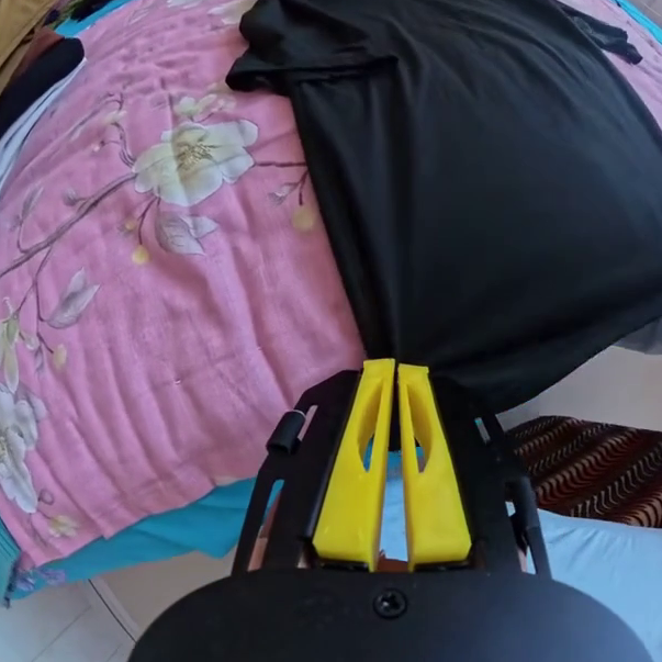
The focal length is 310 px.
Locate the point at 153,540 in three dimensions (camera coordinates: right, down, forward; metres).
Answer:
(-0.171, 0.177, 0.217)

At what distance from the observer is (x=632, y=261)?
7.71 inches

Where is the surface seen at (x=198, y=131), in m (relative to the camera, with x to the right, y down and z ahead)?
(-0.115, -0.161, 0.217)

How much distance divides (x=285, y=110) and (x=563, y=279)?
26.3cm

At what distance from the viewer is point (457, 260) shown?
19.9 cm

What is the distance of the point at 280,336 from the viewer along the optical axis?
0.645 ft

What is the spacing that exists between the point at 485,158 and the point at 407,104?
0.077 meters

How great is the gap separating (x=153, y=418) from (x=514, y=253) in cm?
28.1

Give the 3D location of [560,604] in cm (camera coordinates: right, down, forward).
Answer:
(3.9, 5.0, 3.1)

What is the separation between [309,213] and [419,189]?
0.080 metres

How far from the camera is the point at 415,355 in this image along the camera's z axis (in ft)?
0.646

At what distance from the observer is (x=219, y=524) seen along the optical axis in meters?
0.208

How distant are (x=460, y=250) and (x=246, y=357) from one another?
160 millimetres

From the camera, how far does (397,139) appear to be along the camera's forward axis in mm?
210

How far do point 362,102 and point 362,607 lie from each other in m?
0.292

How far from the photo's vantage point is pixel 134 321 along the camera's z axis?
0.199 meters

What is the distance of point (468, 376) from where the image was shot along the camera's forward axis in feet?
0.641

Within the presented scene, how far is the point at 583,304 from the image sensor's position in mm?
196
